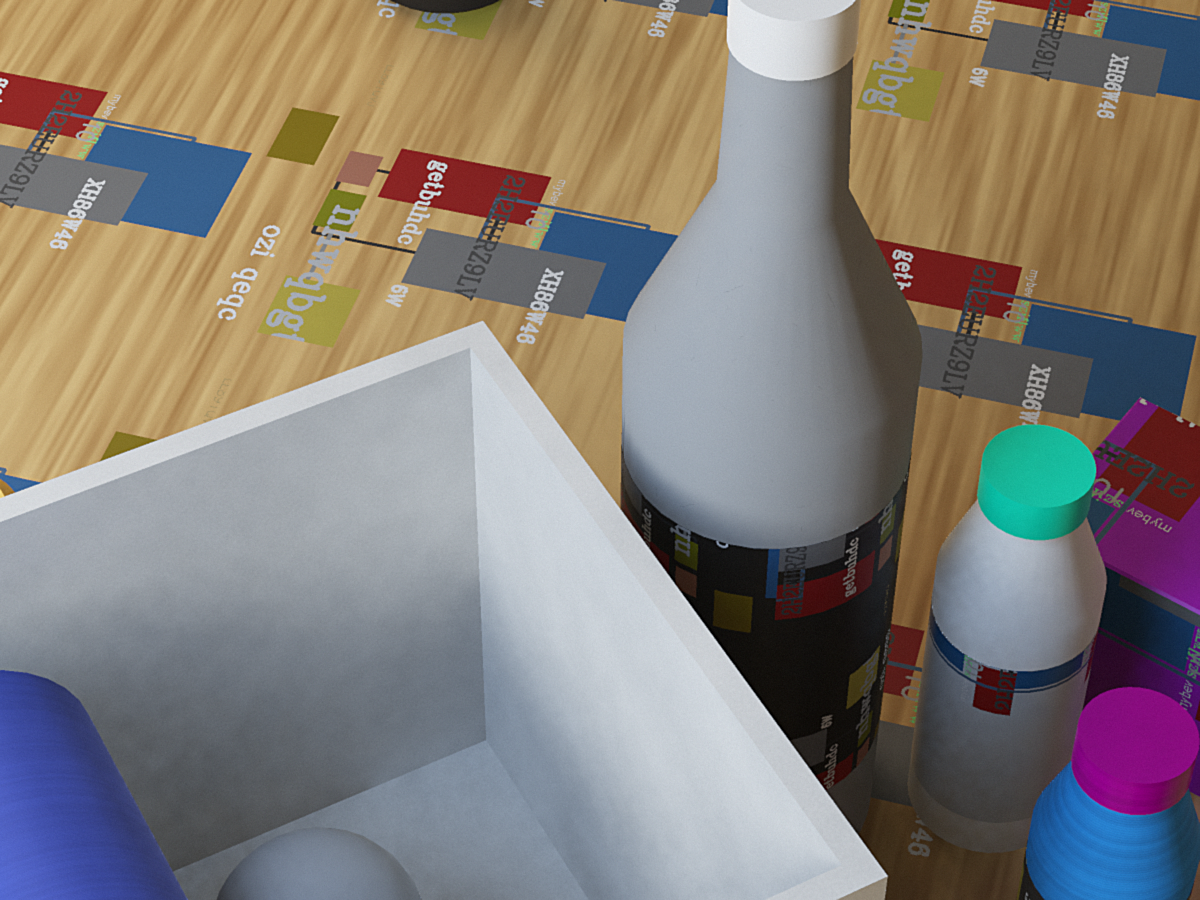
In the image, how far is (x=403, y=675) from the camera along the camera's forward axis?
84.9 cm

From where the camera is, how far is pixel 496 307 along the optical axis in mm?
1024

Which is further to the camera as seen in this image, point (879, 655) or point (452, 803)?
point (452, 803)

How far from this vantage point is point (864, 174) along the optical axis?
107.2 cm

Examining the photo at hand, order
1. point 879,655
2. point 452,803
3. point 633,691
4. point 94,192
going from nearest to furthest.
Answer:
point 633,691 → point 879,655 → point 452,803 → point 94,192

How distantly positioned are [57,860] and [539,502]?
0.16 m

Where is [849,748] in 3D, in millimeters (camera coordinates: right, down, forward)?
(70, 84, 827)

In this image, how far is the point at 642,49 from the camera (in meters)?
1.12

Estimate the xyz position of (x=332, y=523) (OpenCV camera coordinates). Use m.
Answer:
(-0.072, 0.020, 0.789)

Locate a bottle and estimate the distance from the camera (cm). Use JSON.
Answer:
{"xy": [1008, 642], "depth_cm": 79.7}

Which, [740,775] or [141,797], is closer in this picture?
[740,775]

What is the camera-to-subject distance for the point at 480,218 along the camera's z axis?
3.461 ft

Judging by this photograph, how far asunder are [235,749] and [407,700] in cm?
5.4

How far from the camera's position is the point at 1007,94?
3.618 ft

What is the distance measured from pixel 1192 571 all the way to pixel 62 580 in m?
0.32

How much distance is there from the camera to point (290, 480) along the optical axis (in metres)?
0.77

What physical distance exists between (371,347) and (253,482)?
0.25m

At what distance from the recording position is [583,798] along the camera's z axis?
820 mm
